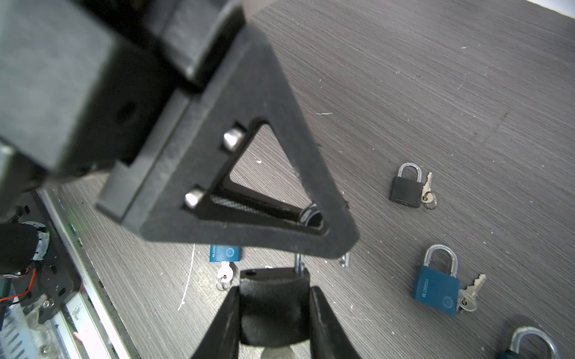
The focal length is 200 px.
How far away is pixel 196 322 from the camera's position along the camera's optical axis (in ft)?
0.794

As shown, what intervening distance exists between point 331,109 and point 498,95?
21.8 cm

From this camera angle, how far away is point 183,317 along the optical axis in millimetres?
246

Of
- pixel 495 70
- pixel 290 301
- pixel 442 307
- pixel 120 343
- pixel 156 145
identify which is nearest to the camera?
pixel 156 145

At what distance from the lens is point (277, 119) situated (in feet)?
0.206

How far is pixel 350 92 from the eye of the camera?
301mm

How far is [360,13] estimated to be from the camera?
13.47 inches

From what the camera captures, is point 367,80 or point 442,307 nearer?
point 442,307

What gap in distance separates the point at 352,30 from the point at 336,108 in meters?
0.144

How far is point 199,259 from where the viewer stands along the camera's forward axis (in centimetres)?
26.3

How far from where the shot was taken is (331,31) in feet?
1.116

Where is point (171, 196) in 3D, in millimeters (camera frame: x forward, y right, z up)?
(61, -31, -4)

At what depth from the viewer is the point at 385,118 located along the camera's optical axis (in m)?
0.281

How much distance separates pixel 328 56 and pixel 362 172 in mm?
192

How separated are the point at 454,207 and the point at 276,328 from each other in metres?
0.273

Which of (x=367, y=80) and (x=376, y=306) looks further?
(x=367, y=80)

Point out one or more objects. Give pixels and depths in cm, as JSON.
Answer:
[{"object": "black padlock", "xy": [273, 307], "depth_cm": 7.9}]

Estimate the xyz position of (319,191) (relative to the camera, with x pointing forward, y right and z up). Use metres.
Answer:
(0.076, 0.017, -0.004)
